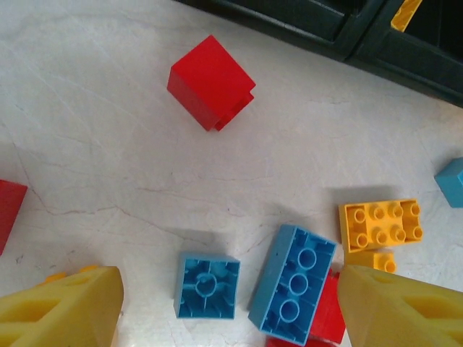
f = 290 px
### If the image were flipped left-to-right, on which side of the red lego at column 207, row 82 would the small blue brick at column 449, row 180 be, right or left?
left

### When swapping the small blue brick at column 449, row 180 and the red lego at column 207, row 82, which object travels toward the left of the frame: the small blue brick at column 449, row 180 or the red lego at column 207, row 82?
the small blue brick

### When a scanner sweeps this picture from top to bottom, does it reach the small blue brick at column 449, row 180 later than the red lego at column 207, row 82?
yes

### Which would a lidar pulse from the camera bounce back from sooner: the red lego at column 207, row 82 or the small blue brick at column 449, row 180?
the red lego

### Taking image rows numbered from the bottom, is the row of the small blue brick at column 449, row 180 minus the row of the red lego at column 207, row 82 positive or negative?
negative

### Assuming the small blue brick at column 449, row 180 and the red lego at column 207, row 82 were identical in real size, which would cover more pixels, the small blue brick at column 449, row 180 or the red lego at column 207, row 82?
the red lego

